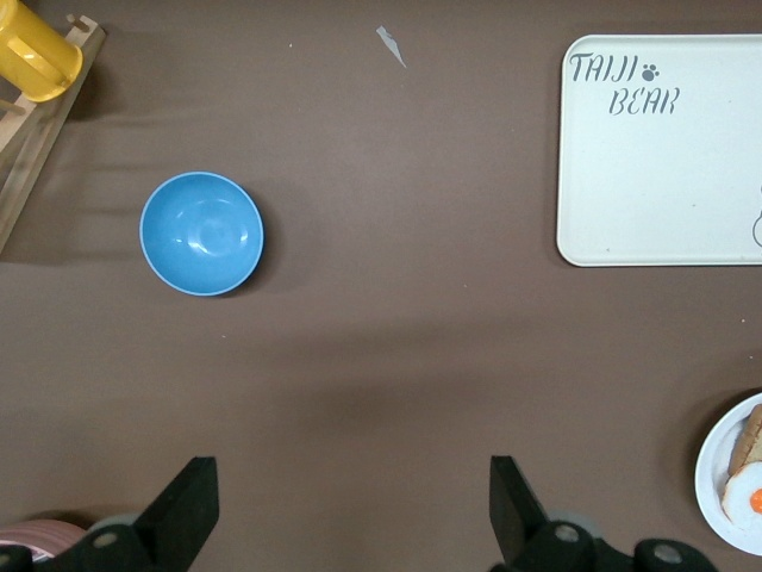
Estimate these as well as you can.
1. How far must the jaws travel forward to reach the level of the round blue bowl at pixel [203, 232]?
Approx. 0.382 metres.
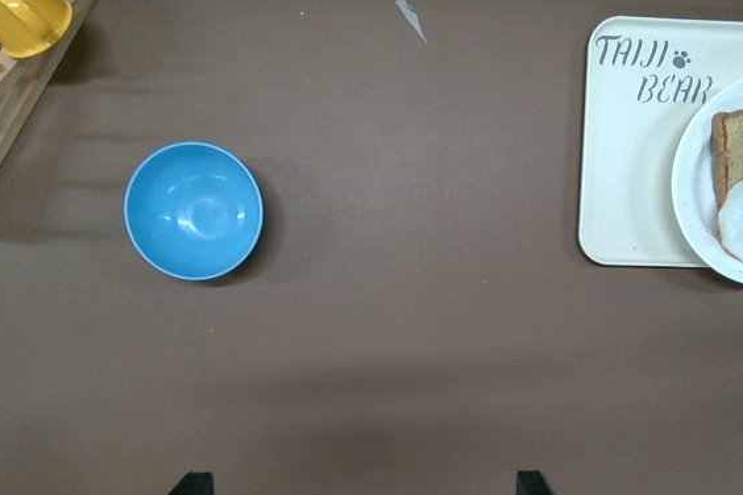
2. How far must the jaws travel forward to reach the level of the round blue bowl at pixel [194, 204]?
Approx. 0.382 metres.
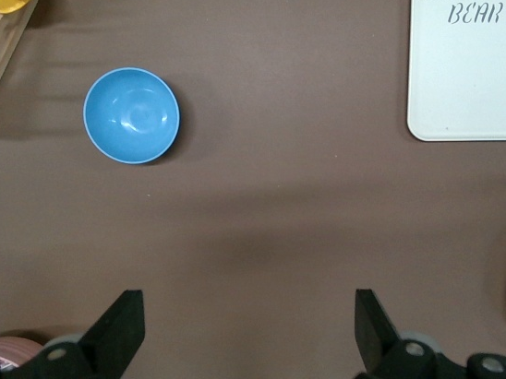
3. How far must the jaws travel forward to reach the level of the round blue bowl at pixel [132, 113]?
Approx. 0.381 metres.
